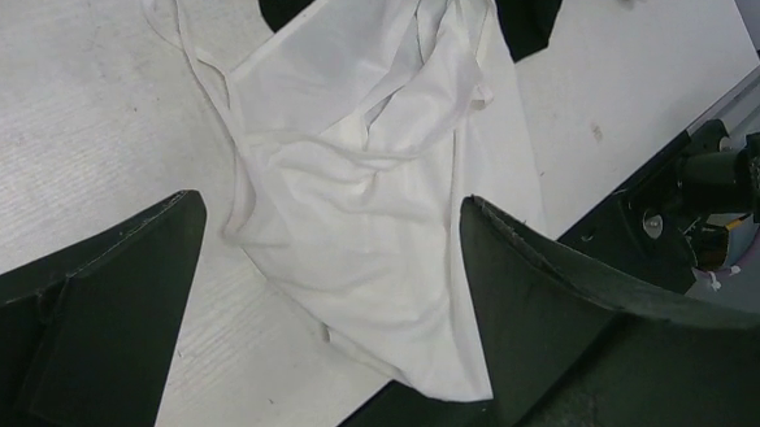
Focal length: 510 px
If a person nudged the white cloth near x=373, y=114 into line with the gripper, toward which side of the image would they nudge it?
left
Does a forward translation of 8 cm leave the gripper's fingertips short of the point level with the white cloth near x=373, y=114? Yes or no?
yes
